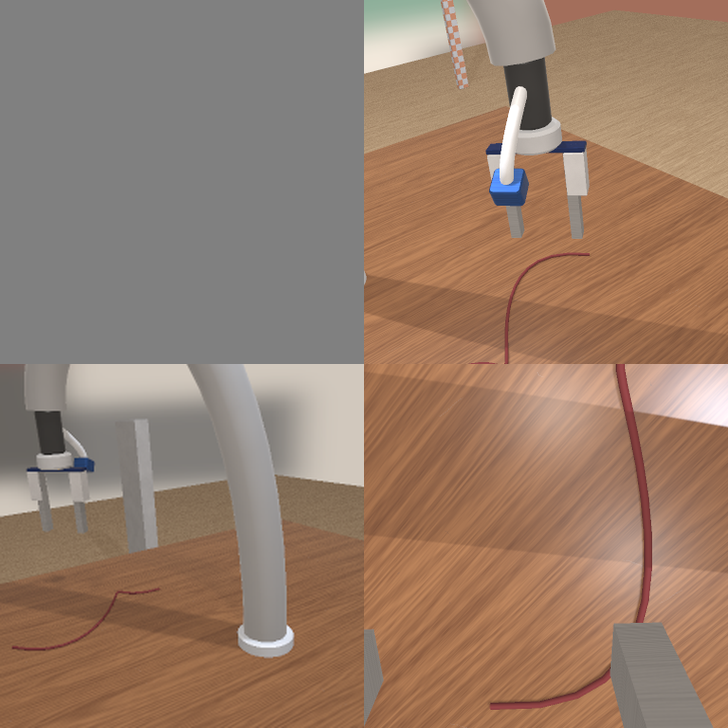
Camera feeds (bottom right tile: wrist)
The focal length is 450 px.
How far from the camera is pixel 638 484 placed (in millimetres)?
271

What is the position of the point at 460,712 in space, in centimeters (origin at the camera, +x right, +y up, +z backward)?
(-6.6, -12.8, -34.0)

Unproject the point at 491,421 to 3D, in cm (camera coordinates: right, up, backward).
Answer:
(-3.1, 7.2, -25.7)

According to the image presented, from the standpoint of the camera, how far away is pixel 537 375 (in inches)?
9.76

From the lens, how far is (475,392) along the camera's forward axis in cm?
25.1

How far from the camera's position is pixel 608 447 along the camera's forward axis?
264 millimetres

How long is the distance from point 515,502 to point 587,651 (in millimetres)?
121

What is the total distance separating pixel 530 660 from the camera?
322 millimetres

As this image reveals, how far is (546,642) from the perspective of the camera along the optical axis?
0.316 m

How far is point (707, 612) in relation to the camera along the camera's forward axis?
309 mm

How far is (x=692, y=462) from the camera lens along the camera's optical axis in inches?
10.58

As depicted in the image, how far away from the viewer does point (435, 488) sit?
27.2cm

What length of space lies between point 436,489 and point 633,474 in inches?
4.75

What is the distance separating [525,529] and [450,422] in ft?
0.259

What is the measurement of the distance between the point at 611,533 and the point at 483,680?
0.145 meters

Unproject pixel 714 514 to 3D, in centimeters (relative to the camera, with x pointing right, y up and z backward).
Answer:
(10.5, 1.9, -28.2)
